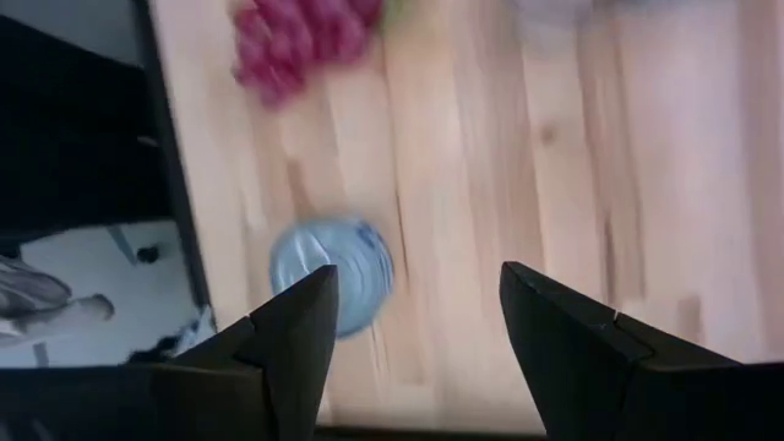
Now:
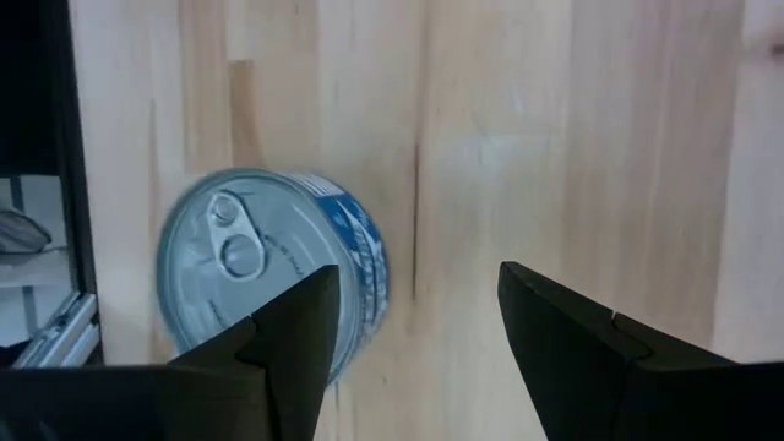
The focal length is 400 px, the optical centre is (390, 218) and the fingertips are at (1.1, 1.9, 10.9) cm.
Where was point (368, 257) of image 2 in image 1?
[381, 253]
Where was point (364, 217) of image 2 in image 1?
[375, 232]
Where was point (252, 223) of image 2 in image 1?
[322, 246]
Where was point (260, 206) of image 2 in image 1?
[324, 237]
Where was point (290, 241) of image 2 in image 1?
[343, 253]
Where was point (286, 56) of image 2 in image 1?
[319, 154]
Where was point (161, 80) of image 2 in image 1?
[244, 174]
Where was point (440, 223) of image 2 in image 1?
[414, 230]
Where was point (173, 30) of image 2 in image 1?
[249, 151]
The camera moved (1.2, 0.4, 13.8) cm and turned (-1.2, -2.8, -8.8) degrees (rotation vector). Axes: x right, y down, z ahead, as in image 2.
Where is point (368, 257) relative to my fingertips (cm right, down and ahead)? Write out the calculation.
Same point in image 1: (381, 253)
Lens distortion: small
With the camera's turn undone = (381, 253) rotated by (1.2, 2.8, 8.8) degrees = (396, 244)
Parallax in x = 396 - 368 = 28 px
Pixels from centre = 396 - 390 = 6 px
Depth = (focal length * move right - pixels from centre * move ahead) / parallax = (400 * 1.2 - 6 * 13.8) / 28 = (480 - 82.8) / 28 = 397.2 / 28 = 14.2 cm
Right of the camera = (x - centre x) * depth / focal length = (368 - 390) * 14.2 / 400 = -0.8 cm
Down from the camera = (y - centre y) * depth / focal length = (257 - 218) * 14.2 / 400 = 1.4 cm
Offset = (right, down, depth) - fingertips = (-0.8, 1.4, 14.2) - (1.1, 1.9, 10.9) = (-1.9, -0.5, 3.3) cm
Between the fingers? no
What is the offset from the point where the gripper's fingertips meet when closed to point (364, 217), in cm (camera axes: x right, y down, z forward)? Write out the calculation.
Same point in image 1: (375, 232)
Lens distortion: small
With the camera's turn undone = (375, 232) rotated by (1.2, 2.8, 8.8) degrees = (393, 223)
Parallax in x = 393 - 364 = 29 px
Pixels from centre = 393 - 390 = 3 px
Depth = (focal length * move right - pixels from centre * move ahead) / parallax = (400 * 1.2 - 3 * 13.8) / 29 = (480 - 41.4) / 29 = 438.6 / 29 = 15.1 cm
Right of the camera = (x - centre x) * depth / focal length = (364 - 390) * 15.1 / 400 = -1.0 cm
Down from the camera = (y - centre y) * depth / focal length = (217 - 218) * 15.1 / 400 = 0.0 cm
Offset = (right, down, depth) - fingertips = (-1.0, 0.0, 15.1) - (1.1, 1.9, 10.9) = (-2.1, -1.9, 4.2) cm
Between the fingers? no
